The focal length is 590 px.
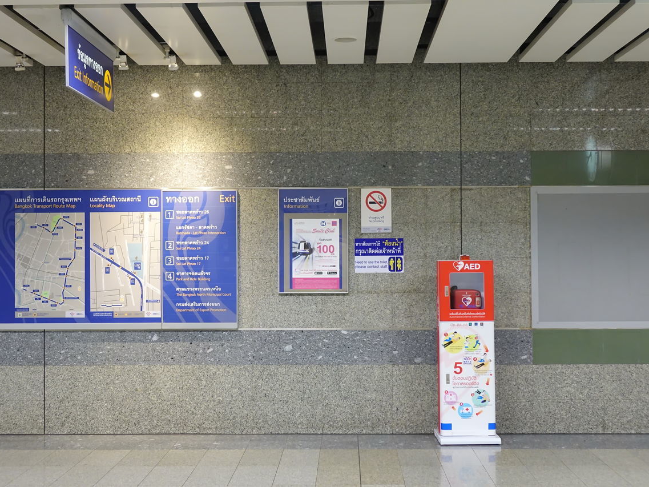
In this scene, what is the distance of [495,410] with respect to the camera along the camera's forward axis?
5250 mm

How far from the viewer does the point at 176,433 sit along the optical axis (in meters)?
5.38

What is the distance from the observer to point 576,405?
5.28 metres

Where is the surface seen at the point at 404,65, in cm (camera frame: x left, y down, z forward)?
(-74, -162, 539)

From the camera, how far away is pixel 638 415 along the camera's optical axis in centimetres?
525

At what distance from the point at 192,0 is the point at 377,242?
2.55 meters

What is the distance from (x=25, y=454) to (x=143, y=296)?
157 cm

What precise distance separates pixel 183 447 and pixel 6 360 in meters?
1.89

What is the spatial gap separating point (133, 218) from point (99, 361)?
4.37 feet

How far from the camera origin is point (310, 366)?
17.6 feet

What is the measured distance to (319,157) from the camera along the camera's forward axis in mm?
5392

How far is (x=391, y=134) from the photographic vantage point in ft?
17.7

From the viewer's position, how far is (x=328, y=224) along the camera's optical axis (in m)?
5.36

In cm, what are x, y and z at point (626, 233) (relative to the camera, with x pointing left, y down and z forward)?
(-274, -9, 532)

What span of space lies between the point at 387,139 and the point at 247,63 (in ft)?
4.66

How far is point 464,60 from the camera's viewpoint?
5.19 metres

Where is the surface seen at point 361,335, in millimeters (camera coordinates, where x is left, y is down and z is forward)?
(-332, 833, 5351)

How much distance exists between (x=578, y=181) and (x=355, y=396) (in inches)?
111
